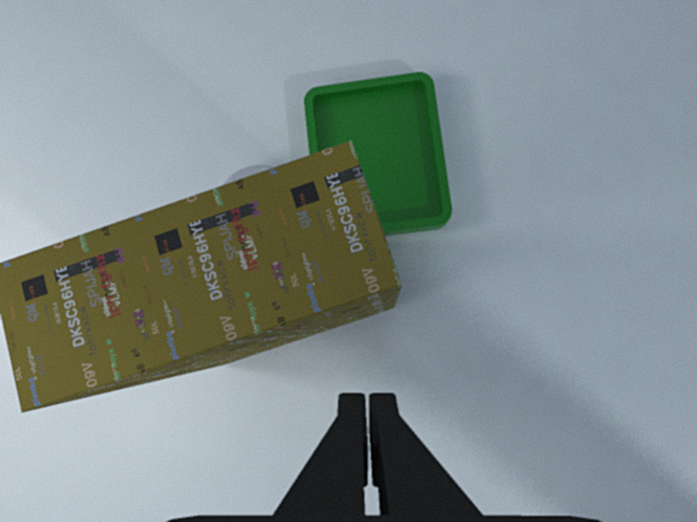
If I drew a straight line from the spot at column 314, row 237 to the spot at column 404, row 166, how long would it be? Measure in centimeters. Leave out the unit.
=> 28
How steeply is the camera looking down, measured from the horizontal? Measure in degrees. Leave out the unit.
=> 81
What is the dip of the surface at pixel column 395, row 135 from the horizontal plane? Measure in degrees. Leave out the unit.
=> 0
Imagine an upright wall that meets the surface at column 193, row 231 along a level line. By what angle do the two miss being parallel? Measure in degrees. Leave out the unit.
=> 90
